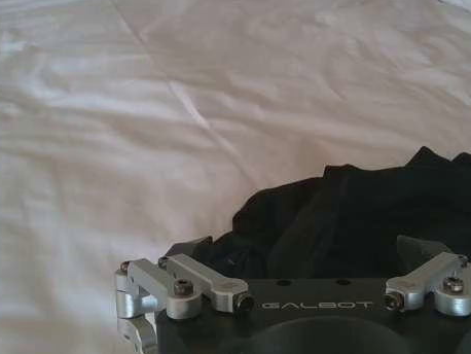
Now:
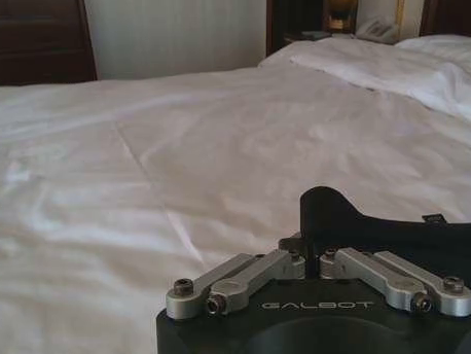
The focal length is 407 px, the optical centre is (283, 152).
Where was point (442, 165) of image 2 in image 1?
[453, 54]
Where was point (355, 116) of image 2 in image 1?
[364, 4]
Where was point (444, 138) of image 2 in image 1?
[456, 30]
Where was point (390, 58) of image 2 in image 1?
out of view
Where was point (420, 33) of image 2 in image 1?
out of view
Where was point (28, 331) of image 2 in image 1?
[40, 182]
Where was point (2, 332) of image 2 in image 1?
[15, 182]
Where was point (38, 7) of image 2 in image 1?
out of view
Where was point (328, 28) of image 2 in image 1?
out of view
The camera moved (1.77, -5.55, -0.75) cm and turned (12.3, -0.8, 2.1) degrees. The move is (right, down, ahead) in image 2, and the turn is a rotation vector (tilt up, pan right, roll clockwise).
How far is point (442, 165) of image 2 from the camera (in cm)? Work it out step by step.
In image 1: (453, 54)
Lens distortion: small
Corrected for the turn = (453, 54) rotated by (-12.3, 0.8, -2.1) degrees = (453, 137)
Disparity in y = 137 − 165 = -28 px
Pixels from centre = 137 − 152 = -15 px
Depth = (focal length × move down − pixels from centre × move ahead) ÷ disparity = (407 × (-5.55) − (-15) × (-0.75)) ÷ (-28) = (-2258.85 − 11.25) ÷ (-28) = -2270.1 ÷ (-28) = 81.1 cm
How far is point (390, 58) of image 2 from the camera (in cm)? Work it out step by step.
In image 1: out of view, so can't triangulate
Estimated depth ≈ 147.5 cm
